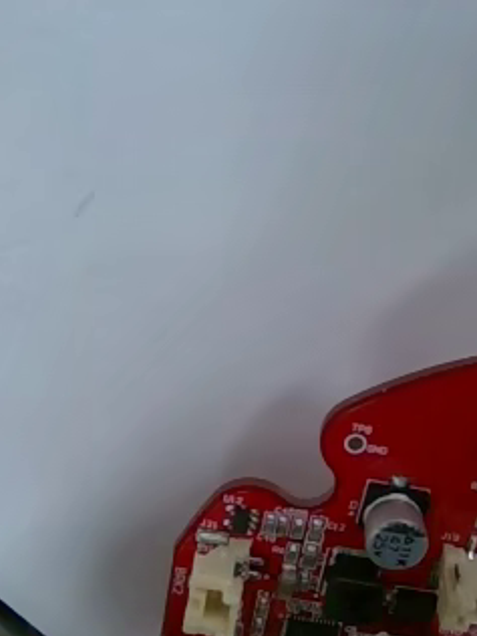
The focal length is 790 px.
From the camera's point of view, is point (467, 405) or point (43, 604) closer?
point (467, 405)

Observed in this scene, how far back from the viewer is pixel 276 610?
3.80 inches

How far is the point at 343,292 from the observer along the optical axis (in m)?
0.105

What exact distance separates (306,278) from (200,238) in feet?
0.049

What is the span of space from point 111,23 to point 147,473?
2.24 inches

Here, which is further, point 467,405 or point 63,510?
point 63,510

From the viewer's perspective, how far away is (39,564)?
0.110 meters

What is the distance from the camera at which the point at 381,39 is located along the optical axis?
0.320 ft

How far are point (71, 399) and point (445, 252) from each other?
5.3 cm

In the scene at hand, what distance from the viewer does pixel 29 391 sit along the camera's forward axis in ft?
0.341

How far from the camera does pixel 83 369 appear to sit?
0.341 feet

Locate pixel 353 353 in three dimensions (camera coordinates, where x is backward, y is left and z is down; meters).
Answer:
(-0.107, -0.016, 0.005)

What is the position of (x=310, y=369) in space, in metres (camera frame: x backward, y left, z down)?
(-0.107, -0.010, 0.007)

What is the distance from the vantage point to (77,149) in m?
0.097

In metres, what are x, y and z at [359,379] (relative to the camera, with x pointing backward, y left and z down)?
(-0.108, -0.017, 0.009)

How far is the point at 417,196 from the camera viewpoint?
103 millimetres

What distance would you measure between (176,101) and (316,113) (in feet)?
0.056

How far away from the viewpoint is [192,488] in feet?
0.360
